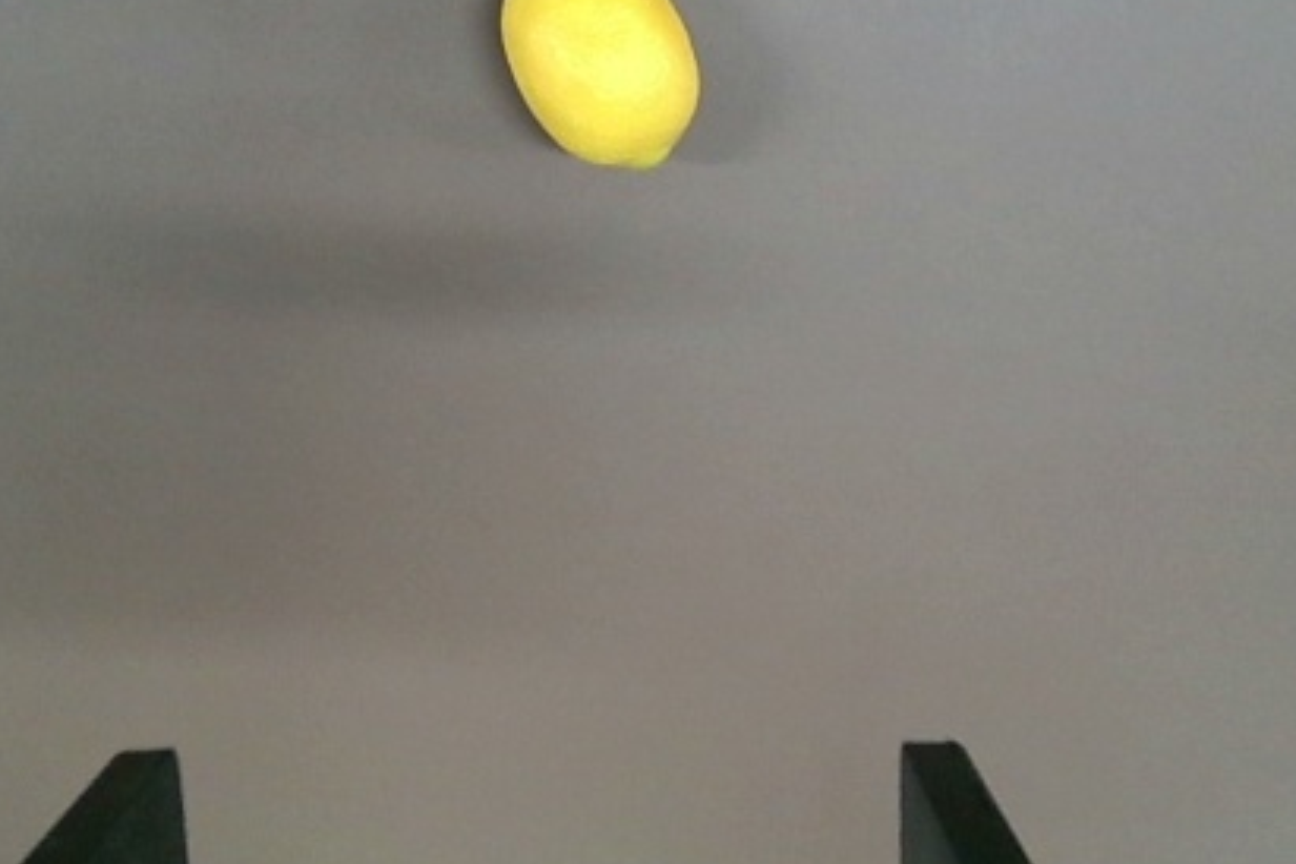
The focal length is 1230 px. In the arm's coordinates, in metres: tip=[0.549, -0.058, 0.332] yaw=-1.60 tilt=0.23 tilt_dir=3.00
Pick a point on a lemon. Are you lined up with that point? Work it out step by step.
Lemon: pixel (597, 52)
Going straight down, the gripper lands at: (608, 203)
Offset right in the picture ≈ -0.002 m
Offset up in the picture ≈ 0.061 m
Picture right, in the arm's axes = (cos(yaw), sin(yaw)) = (cos(-1.60), sin(-1.60)) = (-0.029, -1.000)
Picture up, in the arm's axes = (-sin(yaw), cos(yaw)) = (1.000, -0.029)
Move = offset right · picture right + offset up · picture up = -0.002 · (-0.029, -1.000) + 0.061 · (1.000, -0.029) = (0.061, 0.000) m
New position = tip + move = (0.549, -0.058) + (0.061, 0.000) = (0.610, -0.058) m
Distance to move = √(0.061² + 0.000²) = 0.061 m
Lined up (within 0.02 m)? 0.061 ≥ 0.02, so no
